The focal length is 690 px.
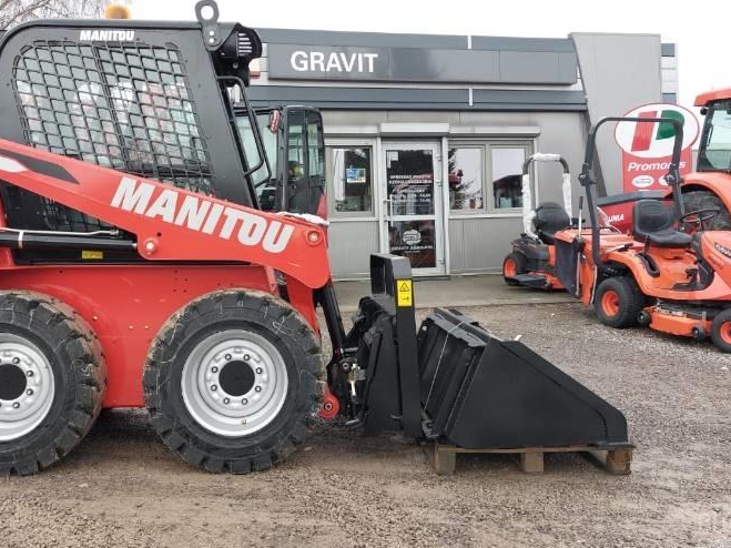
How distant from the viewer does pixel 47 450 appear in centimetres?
338

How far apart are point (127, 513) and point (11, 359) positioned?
1000 mm

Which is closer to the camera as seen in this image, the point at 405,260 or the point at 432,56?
the point at 405,260

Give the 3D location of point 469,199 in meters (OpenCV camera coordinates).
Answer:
(1.81, -1.31, 12.08)

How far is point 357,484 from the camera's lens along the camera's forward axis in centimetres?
344

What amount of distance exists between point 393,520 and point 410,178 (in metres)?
9.09

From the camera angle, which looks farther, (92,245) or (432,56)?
(432,56)

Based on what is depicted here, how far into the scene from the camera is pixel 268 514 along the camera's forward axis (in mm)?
3083

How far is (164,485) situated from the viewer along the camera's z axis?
3.38 m

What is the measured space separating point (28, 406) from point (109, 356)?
452 millimetres

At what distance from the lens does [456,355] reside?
3.72 m

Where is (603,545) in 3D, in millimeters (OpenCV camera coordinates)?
(973, 1109, 2869)

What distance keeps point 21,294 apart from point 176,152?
107 centimetres

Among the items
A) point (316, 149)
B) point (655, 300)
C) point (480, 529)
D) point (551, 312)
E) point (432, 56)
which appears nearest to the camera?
point (480, 529)

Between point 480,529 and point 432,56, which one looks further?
point 432,56

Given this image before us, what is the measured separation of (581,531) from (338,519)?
104 centimetres

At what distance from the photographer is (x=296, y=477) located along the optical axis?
11.5 ft

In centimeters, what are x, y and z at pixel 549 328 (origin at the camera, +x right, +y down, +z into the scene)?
(212, 63, 806)

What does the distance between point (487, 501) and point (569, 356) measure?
3.70 metres

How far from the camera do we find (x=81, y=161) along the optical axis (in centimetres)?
353

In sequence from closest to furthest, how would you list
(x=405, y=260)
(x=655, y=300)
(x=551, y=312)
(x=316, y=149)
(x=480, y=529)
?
(x=480, y=529) < (x=405, y=260) < (x=316, y=149) < (x=655, y=300) < (x=551, y=312)

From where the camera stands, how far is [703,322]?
22.7 ft

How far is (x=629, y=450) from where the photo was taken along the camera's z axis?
3554 mm
